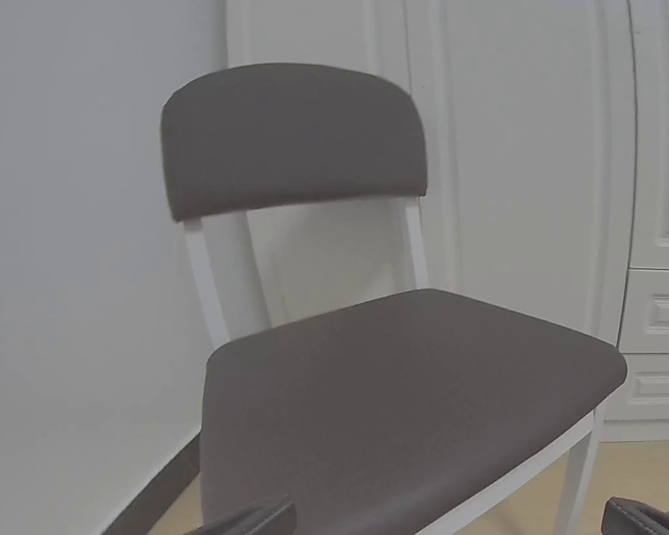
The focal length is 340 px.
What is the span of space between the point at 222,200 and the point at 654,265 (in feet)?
2.384

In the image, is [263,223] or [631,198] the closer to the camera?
[631,198]

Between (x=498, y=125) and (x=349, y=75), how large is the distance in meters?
0.262

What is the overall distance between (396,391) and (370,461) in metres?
0.081

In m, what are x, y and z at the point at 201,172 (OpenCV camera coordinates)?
(-0.173, -0.122, 0.447)

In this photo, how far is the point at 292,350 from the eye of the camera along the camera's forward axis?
15.30 inches

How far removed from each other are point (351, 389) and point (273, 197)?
0.302 m

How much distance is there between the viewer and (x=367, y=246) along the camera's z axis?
698 mm

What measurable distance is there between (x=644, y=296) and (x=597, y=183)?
241 millimetres

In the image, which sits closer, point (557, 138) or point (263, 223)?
point (557, 138)

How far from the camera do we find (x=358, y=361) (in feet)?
1.083

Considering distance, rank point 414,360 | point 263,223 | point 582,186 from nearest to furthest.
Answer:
point 414,360 < point 582,186 < point 263,223

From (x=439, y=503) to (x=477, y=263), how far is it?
0.523m

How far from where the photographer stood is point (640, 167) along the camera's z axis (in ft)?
1.428

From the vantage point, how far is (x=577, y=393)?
204mm

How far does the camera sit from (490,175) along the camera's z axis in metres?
0.564

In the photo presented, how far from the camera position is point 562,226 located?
522mm

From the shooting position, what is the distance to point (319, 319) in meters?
0.476

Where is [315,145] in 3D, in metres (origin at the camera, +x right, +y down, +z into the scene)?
(-0.031, -0.172, 0.491)

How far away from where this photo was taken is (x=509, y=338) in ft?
1.029

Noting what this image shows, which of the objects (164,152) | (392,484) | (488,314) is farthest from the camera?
(164,152)

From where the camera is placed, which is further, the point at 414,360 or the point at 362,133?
the point at 362,133

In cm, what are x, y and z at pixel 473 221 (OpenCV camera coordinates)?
(25.0, -9.2, 59.5)
